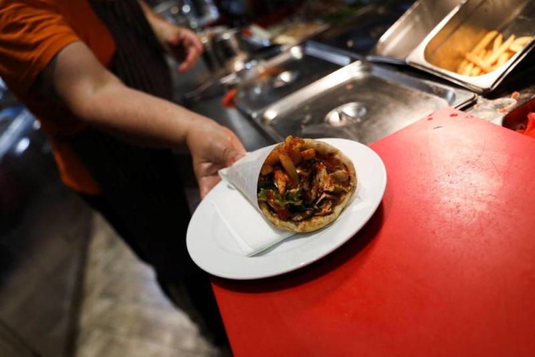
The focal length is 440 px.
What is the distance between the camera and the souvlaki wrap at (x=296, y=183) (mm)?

~601 mm.

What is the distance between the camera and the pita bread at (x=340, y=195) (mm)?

~588 mm.

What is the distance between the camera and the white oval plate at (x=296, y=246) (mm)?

~561 mm.

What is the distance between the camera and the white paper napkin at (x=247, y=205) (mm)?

~649 mm.

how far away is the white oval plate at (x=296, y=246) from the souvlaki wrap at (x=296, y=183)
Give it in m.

~0.089 m.

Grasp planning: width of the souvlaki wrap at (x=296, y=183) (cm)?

~12.8 cm.

